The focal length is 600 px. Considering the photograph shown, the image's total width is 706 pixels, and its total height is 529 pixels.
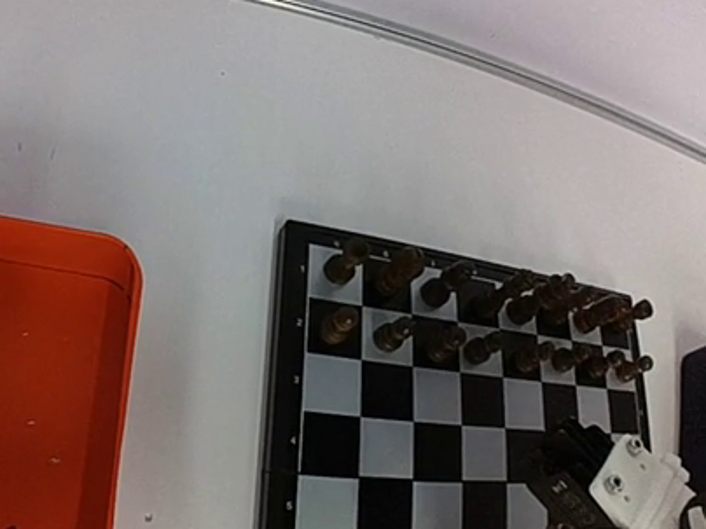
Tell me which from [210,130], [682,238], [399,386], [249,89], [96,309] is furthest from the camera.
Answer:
[682,238]

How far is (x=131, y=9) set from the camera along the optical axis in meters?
0.382

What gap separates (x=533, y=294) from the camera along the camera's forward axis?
36.0cm

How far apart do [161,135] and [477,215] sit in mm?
225

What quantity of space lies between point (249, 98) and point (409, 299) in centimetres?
17.1

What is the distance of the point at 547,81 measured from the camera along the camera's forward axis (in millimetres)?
564

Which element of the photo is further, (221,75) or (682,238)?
(682,238)

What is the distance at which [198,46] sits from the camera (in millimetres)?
390

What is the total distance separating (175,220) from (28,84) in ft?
0.448

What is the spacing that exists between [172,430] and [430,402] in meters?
0.142

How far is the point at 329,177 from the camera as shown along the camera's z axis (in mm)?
384

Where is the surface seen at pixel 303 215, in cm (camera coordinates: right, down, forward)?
(-3.0, -3.0, 36.3)

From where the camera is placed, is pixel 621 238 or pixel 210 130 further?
pixel 621 238

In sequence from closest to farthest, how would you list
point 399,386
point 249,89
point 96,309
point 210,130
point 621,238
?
point 96,309, point 399,386, point 210,130, point 249,89, point 621,238

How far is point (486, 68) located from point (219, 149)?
0.287 metres

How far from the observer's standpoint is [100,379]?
0.897ft

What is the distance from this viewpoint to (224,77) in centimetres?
38.5

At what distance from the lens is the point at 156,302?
30.4 centimetres

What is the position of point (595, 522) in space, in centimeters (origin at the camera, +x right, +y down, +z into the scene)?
(9.3, 9.5, 19.7)

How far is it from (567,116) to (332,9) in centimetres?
23.6

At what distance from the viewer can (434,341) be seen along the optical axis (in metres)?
0.337

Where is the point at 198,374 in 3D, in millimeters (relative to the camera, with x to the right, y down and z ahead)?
(-80, 57, 297)

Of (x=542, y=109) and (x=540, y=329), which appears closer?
(x=540, y=329)
